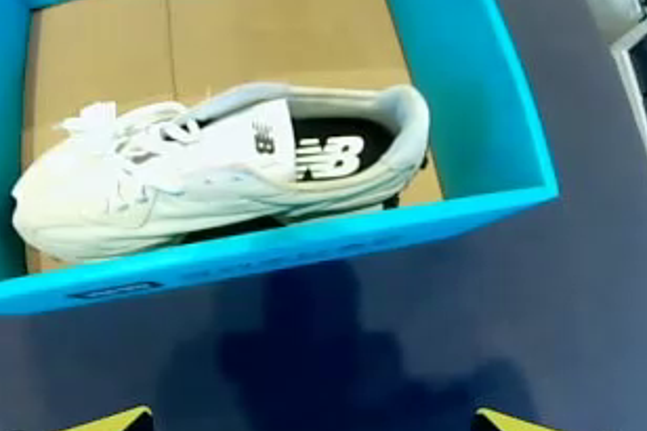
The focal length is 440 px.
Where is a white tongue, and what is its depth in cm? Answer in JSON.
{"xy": [255, 137], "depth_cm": 24.4}
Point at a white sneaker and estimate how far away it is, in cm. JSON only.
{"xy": [143, 179], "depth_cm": 23.8}
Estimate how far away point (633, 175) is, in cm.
41.8
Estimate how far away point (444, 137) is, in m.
0.345
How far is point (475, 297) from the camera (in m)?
0.365
